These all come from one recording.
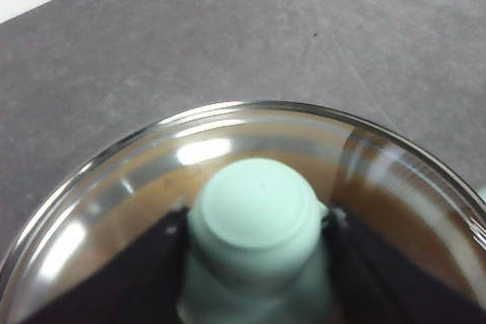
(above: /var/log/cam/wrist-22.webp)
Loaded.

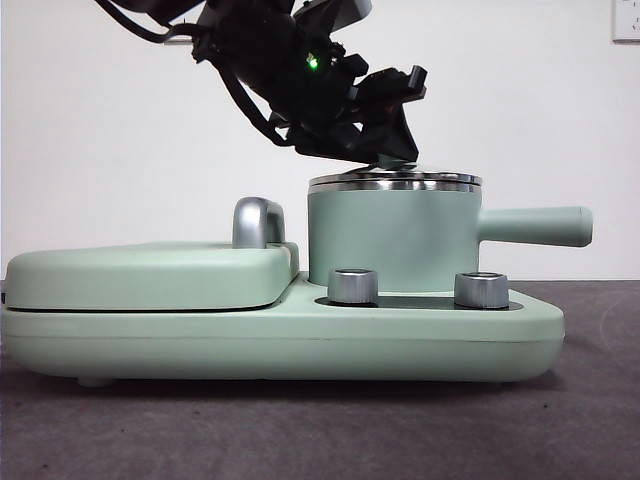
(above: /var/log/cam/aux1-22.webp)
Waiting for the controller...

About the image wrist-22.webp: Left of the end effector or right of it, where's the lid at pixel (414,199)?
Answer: Right
